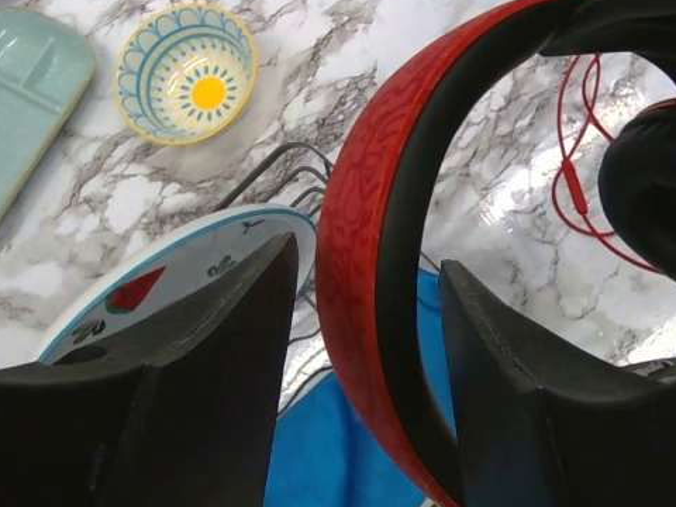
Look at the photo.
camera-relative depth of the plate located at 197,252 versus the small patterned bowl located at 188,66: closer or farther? closer
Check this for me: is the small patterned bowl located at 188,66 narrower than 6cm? no
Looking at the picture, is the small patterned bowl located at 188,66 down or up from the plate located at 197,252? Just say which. up
